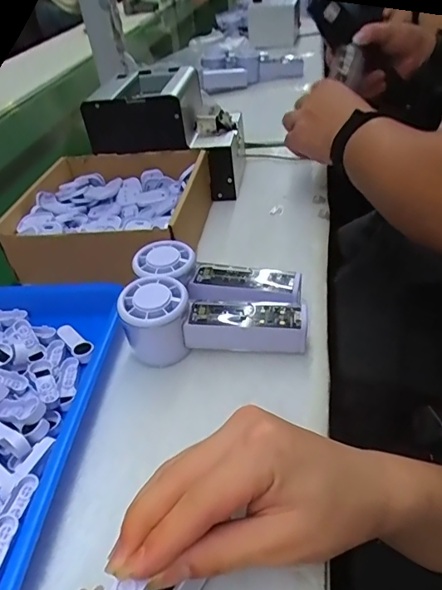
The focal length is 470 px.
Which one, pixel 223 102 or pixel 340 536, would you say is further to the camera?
pixel 223 102

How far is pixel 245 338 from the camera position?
381mm

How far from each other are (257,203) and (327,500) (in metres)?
0.440

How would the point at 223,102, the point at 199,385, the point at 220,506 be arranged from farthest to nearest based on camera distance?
the point at 223,102 → the point at 199,385 → the point at 220,506

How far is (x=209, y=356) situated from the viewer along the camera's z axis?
0.392 metres

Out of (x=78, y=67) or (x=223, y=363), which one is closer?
(x=223, y=363)

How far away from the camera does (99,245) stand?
0.474 m

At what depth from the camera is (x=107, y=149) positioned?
1.988 ft

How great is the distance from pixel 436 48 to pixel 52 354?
725 mm

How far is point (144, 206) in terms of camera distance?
57.8 cm

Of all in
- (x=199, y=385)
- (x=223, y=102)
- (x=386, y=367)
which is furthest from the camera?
(x=223, y=102)

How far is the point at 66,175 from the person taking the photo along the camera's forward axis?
0.630 m

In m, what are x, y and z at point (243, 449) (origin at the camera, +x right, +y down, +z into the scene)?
(0.011, 0.075, 0.225)

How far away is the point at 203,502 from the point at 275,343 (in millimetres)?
177

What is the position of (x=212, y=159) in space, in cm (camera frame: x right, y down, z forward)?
(-1.1, -17.2, 59.3)

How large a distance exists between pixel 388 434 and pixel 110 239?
1.398 ft

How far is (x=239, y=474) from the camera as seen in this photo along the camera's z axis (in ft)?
0.732

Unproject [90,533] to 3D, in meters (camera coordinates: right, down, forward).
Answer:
(-0.084, 0.152, 0.298)

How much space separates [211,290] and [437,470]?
223mm

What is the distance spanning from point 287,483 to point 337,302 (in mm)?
383

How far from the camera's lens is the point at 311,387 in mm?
367

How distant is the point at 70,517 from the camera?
30.8cm
